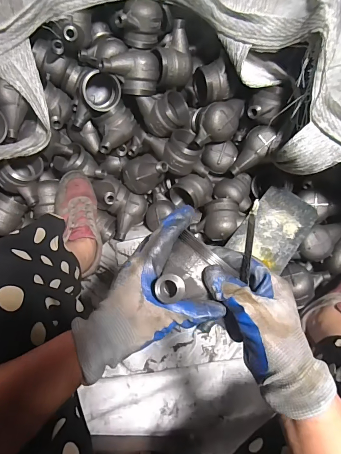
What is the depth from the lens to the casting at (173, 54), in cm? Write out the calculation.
Edges: (175, 19), (181, 87)
Actual size parallel to the image plane ≈ 14.5 cm
Apparent size = √((181 - 175)² + (87 - 19)²) = 68 px
Focal length ≈ 320 px
Depth = focal length × actual size / apparent size = 320 × 14.5 / 68 = 68.2 cm
